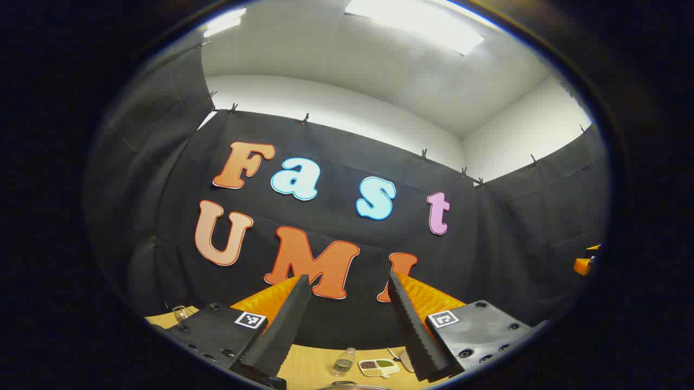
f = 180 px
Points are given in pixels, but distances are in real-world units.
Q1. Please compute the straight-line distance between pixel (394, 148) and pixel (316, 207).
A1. 62.2 centimeters

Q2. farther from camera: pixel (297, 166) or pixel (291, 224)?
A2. pixel (297, 166)

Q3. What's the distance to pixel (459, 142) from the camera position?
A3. 231.0 centimeters

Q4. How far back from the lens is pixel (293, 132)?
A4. 89.2 centimeters

